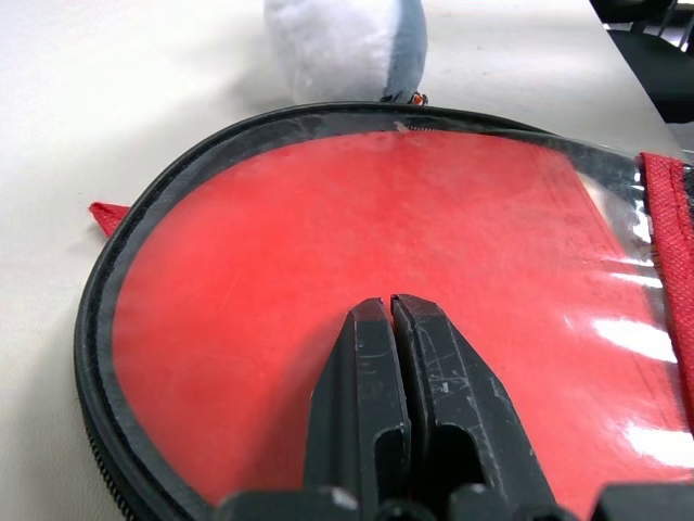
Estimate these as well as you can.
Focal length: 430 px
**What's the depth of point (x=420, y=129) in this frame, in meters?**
0.167 m

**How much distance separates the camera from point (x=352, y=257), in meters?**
0.121 m

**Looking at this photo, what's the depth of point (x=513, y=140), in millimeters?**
163 mm

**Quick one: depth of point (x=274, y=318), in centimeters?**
10.7 cm

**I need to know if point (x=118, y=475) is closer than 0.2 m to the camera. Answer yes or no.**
Yes

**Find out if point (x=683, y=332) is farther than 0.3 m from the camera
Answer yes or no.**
No

